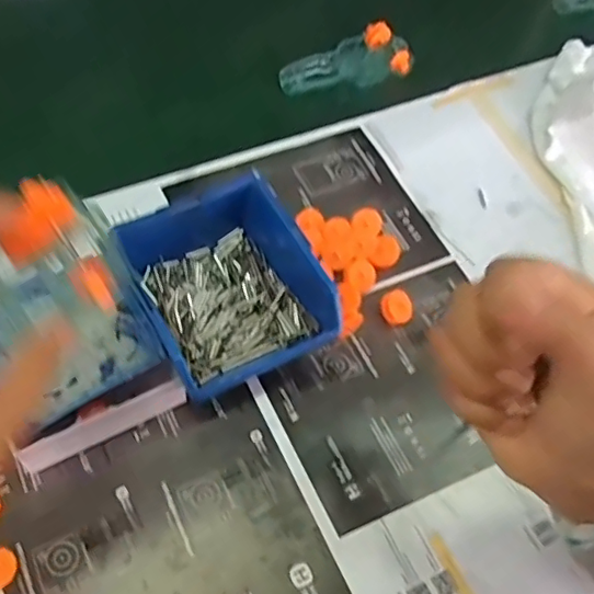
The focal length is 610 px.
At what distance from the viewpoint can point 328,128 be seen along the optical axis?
54.3 cm

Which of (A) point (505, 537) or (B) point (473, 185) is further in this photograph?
(B) point (473, 185)

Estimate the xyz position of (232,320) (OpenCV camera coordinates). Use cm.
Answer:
(-4.4, 1.6, 41.2)

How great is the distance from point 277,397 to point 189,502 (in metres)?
0.09

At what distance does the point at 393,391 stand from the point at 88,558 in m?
0.22

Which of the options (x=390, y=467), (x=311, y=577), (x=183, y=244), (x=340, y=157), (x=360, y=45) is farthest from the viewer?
(x=360, y=45)

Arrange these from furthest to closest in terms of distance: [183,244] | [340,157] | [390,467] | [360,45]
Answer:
1. [360,45]
2. [340,157]
3. [183,244]
4. [390,467]

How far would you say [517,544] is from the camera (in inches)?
14.76

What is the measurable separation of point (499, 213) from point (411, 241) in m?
0.08

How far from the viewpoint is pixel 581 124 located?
0.55 metres

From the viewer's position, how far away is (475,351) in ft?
0.87

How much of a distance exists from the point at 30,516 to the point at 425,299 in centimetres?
31.3

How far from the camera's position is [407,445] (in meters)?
0.40

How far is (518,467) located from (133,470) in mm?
218

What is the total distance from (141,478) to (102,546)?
0.05 meters

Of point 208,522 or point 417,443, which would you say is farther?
point 417,443

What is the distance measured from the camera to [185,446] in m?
0.37

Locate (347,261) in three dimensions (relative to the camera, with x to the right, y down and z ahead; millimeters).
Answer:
(36, -25, 458)

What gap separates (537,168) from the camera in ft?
1.79

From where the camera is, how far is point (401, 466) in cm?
38.9

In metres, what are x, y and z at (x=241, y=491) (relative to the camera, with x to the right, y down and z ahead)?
(-0.034, 0.121, 0.366)

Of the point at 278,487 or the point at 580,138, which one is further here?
the point at 580,138

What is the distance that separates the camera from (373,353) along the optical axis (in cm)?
43.2
